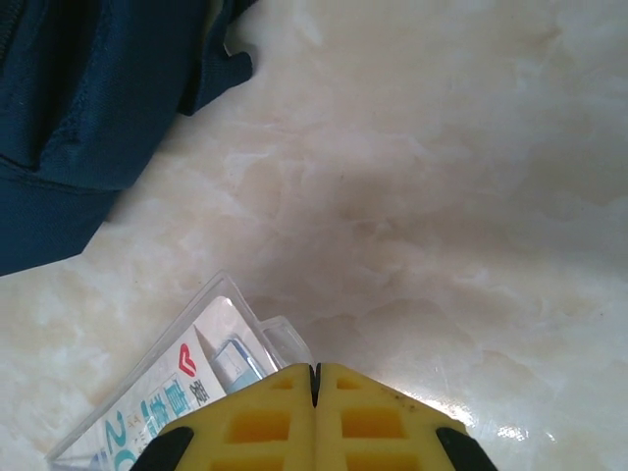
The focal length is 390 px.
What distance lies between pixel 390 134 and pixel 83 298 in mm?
182

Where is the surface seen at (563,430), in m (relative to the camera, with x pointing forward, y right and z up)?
(0.143, 0.093, -0.071)

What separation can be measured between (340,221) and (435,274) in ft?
0.142

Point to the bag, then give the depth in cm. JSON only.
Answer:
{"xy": [78, 98], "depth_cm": 12.3}

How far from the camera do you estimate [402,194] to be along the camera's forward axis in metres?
0.152

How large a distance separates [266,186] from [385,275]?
64 mm

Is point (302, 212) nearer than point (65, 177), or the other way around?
point (65, 177)

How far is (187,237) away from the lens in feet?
0.605

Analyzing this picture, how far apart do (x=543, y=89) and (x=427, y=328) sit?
0.318ft

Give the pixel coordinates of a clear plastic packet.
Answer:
(186, 383)

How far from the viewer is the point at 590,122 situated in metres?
0.131

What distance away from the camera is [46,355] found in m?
0.223

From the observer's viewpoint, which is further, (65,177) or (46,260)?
(46,260)

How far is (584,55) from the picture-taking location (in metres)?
0.129

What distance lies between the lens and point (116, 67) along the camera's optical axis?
0.401 ft

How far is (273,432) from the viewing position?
7.2cm

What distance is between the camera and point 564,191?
0.135 metres

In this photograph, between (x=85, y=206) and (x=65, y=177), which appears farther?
(x=85, y=206)

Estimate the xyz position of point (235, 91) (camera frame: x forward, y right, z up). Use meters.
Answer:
(0.170, -0.035, 0.065)
